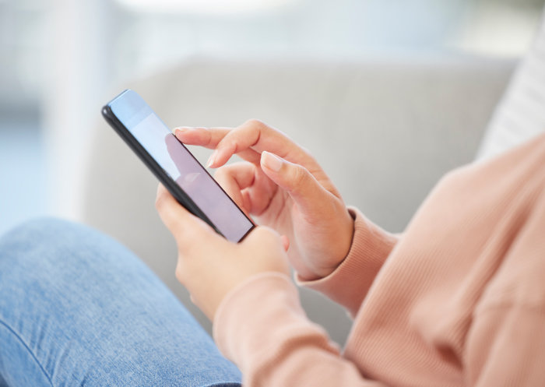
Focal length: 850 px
[request] Which of the smartphone at (175, 166) and the sofa is the camera farther from? Answer in JSON.
[reply] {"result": "sofa"}
